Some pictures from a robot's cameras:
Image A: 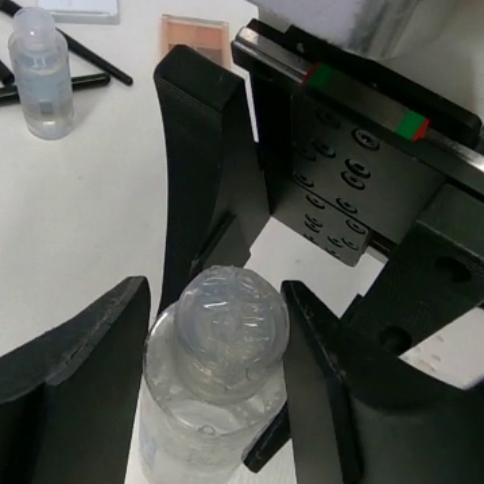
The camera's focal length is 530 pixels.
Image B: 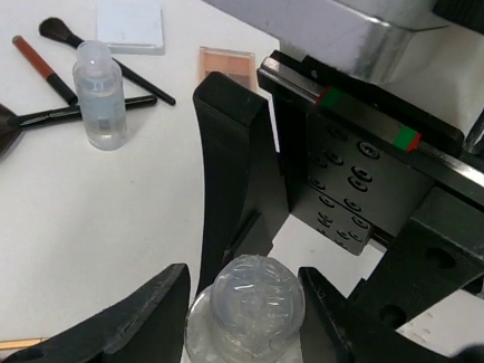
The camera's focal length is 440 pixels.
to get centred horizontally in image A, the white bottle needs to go right.
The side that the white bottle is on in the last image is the left.
